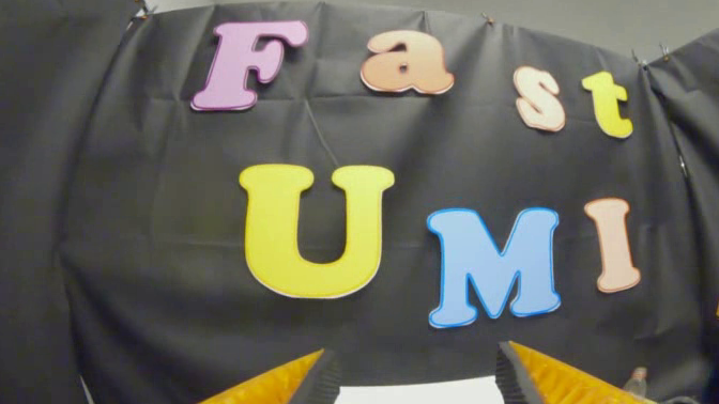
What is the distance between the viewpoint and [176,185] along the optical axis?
0.74 m

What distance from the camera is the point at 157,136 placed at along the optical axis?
76.4 cm

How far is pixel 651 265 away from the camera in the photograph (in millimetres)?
762

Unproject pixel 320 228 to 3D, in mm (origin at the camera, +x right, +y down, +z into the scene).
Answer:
(-89, 66, 763)

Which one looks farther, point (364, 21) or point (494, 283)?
point (364, 21)

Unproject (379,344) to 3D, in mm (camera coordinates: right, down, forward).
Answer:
(35, 363, 707)

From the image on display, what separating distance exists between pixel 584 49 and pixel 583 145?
0.51 metres

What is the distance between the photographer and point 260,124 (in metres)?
0.82

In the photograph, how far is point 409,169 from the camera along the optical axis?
0.82 m

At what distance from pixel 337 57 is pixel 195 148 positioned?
47.4 centimetres

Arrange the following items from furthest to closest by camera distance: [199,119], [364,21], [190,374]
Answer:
[364,21], [199,119], [190,374]

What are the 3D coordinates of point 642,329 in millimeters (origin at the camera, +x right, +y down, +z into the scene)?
(825, 451, 694)

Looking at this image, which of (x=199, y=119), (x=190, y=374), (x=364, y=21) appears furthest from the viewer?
(x=364, y=21)

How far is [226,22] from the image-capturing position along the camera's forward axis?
0.88m

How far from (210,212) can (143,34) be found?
747 millimetres

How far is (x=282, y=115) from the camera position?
83.1 cm

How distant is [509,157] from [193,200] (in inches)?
31.91

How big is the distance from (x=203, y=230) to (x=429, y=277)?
0.53 metres

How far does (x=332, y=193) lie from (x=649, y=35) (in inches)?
103.46

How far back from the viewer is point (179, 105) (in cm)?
79.9

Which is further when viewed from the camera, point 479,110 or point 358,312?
point 479,110

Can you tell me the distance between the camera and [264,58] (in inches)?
33.97
